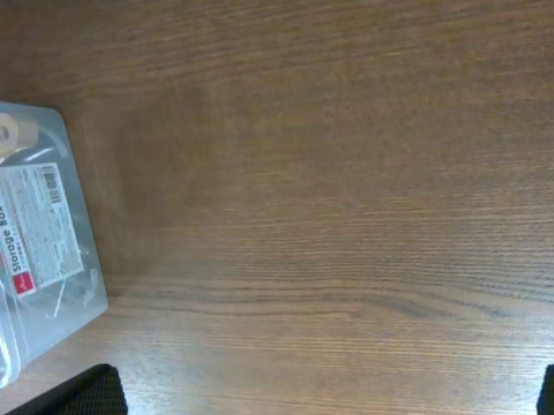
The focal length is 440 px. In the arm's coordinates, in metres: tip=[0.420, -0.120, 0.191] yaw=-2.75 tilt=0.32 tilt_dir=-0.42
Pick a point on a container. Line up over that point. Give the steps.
Container: pixel (23, 245)
Spot straight below the gripper: (396, 220)
Offset right in the image: about -0.225 m
Offset up in the image: about -0.014 m
Image right, in the arm's axes = (cos(yaw), sin(yaw)) = (cos(-2.75), sin(-2.75)) = (-0.924, -0.382)
Image up, in the arm's axes = (-sin(yaw), cos(yaw)) = (0.382, -0.924)
Move = offset right * image right + offset up * image up = -0.225 * (-0.924, -0.382) + (-0.014) * (0.382, -0.924) = (0.203, 0.099) m
Target = tip + move = (0.420, -0.120) + (0.203, 0.099) = (0.623, -0.021) m
Distance to move = sqrt(0.203^2 + 0.099^2) = 0.226 m
Lined up before the move (within 0.02 m)? 0.226 >= 0.02, so no
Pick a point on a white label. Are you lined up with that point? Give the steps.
White label: pixel (26, 198)
Spot straight below the gripper: (396, 220)
Offset right in the image: about -0.231 m
Offset up in the image: about 0.014 m
Image right, in the arm's axes = (cos(yaw), sin(yaw)) = (cos(-2.75), sin(-2.75)) = (-0.924, -0.382)
Image up, in the arm's axes = (-sin(yaw), cos(yaw)) = (0.382, -0.924)
Move = offset right * image right + offset up * image up = -0.231 * (-0.924, -0.382) + 0.014 * (0.382, -0.924) = (0.219, 0.075) m
Target = tip + move = (0.420, -0.120) + (0.219, 0.075) = (0.639, -0.045) m
Distance to move = sqrt(0.219^2 + 0.075^2) = 0.231 m
Lined up (within 0.02 m)? 0.231 >= 0.02, so no
